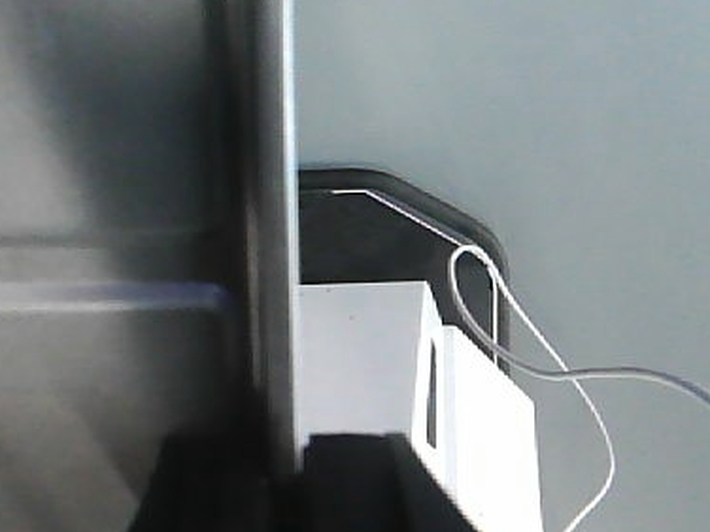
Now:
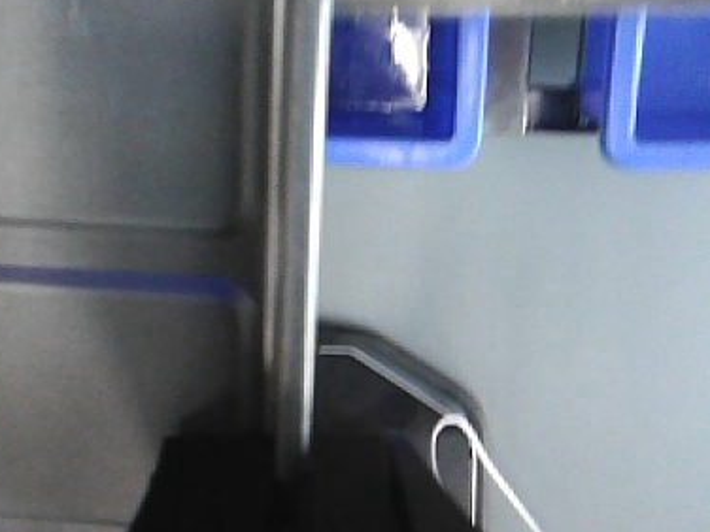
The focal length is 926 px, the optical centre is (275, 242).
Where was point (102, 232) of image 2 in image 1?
moved
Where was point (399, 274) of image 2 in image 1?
[407, 106]
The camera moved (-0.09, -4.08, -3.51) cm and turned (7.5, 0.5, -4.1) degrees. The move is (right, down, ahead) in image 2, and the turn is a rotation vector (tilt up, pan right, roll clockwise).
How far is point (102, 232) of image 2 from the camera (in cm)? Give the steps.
Match in image 1: it moved, so can't triangulate
Depth ~ 11.6 cm
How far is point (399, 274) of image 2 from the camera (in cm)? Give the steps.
Match in image 1: (407, 106)
Lens distortion: small
With the camera's turn undone = (407, 106) rotated by (-7.5, -0.5, 4.1) degrees = (402, 238)
Disparity in y = 238 - 274 = -36 px
Pixels from centre = 238 - 242 = -4 px
Depth = (focal length * move down - pixels from centre * move ahead) / disparity = (926 * (-4.08) - (-4) * (-3.51)) / (-36) = (-3778.08 - 14.04) / (-36) = -3792.12 / (-36) = 105.3 cm
